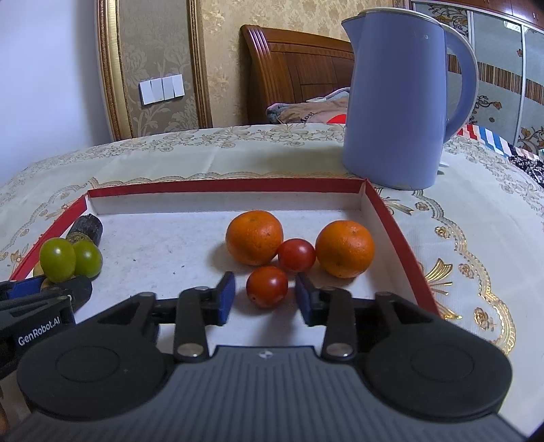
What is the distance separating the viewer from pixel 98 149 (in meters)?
0.528

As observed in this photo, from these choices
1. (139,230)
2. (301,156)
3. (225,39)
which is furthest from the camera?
(225,39)

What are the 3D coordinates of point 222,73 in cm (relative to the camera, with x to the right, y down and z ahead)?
(-18.9, -63.3, 99.8)

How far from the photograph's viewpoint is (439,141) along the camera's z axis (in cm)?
26.9

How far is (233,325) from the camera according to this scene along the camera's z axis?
15.1 centimetres

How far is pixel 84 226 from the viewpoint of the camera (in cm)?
19.8

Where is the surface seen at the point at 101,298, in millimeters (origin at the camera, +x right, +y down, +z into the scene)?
(-133, 68, 167)

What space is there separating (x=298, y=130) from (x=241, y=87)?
75.2cm

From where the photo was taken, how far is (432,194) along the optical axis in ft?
0.913

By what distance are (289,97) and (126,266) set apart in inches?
45.46

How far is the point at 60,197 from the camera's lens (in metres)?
0.327

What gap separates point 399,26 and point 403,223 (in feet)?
0.754

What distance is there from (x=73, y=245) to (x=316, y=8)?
1724 mm

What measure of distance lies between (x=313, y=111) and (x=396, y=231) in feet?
3.070

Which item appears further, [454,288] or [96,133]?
[96,133]

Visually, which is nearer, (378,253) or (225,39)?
(378,253)

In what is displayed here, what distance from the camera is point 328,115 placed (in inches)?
37.79

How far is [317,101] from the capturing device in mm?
1174

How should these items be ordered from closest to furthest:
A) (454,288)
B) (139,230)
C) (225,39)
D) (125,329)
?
(125,329) < (454,288) < (139,230) < (225,39)

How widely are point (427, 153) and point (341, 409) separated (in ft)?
1.064

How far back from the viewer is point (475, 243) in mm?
193

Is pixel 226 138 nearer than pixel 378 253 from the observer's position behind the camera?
No

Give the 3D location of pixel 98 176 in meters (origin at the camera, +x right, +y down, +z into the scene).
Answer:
(-0.284, -0.065, 0.360)
